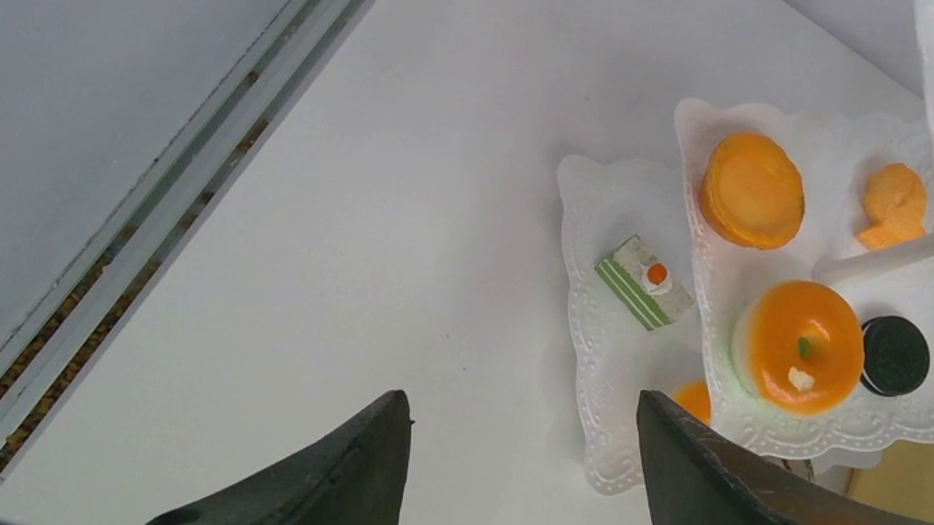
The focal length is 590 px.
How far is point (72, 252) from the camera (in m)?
0.391
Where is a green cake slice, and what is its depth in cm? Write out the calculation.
Position in the image: (635, 274)
Opposite edges: (614, 251), (674, 320)
Span in pixels = √((674 − 614)² + (320 − 251)²) = 91 px
Actual span ≈ 6.5 cm
Depth = focal length × actual span / span in pixels = 590 × 6.5 / 91 = 42.1 cm
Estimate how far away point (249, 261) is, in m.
0.387
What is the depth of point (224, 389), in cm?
36.6
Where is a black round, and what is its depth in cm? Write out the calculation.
Position in the image: (894, 341)
Opposite edges: (895, 316), (895, 396)
Span in pixels = 396 − 316 = 80 px
Actual span ≈ 4.5 cm
Depth = focal length × actual span / span in pixels = 590 × 4.5 / 80 = 33.2 cm
